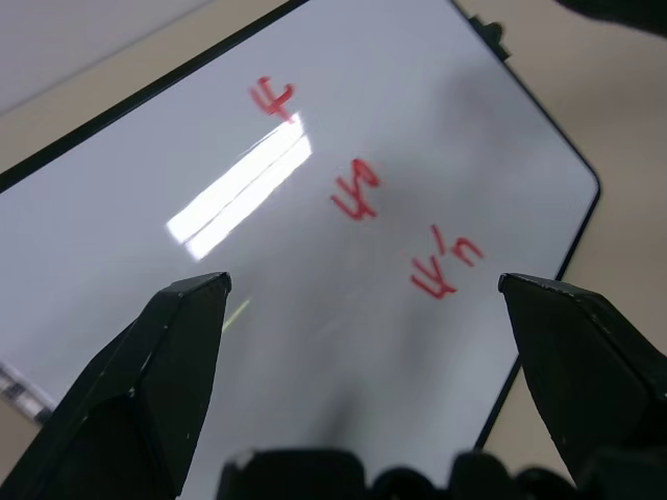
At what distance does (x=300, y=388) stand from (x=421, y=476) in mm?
88

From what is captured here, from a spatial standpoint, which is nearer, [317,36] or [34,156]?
[34,156]

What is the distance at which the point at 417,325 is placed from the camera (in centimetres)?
16.9

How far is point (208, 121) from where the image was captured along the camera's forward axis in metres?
0.160

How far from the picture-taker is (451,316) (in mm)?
177

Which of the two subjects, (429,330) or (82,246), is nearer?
(82,246)

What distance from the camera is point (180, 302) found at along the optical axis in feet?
0.248

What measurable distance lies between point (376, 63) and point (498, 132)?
0.076 m

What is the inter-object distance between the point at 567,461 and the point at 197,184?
0.136 meters

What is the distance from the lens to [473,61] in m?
0.232

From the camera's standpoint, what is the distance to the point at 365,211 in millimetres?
174

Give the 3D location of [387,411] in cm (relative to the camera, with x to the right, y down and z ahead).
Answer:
(2.0, 6.0, 15.4)

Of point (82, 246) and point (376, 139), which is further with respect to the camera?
point (376, 139)

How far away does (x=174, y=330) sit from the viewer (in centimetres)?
7.1

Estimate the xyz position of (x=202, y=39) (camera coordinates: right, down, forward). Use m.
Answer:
(-0.055, -0.090, 0.173)

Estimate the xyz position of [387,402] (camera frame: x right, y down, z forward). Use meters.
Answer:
(0.020, 0.057, 0.155)

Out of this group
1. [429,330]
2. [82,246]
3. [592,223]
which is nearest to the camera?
[82,246]

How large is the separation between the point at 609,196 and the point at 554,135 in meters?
0.050

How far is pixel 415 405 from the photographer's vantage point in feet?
0.522

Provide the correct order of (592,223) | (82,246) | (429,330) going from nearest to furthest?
1. (82,246)
2. (429,330)
3. (592,223)

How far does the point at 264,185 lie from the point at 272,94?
0.142 ft

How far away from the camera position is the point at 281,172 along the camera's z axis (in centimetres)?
16.5

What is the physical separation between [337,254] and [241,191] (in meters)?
0.044
